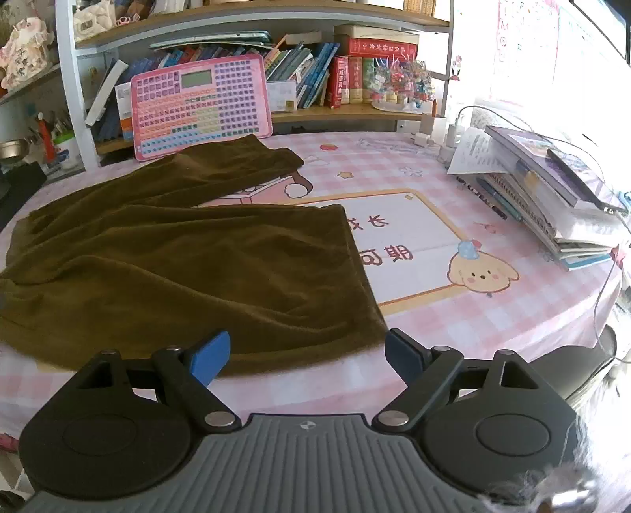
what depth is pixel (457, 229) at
Roughly 356 millimetres
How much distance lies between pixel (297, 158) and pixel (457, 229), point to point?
Roughly 284 millimetres
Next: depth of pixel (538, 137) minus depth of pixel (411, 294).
Roughly 86 millimetres
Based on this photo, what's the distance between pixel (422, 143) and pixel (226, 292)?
Roughly 566 millimetres
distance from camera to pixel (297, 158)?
Roughly 483 millimetres
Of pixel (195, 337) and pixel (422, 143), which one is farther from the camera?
Pixel (422, 143)
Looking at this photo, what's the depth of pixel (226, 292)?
Roughly 269 millimetres
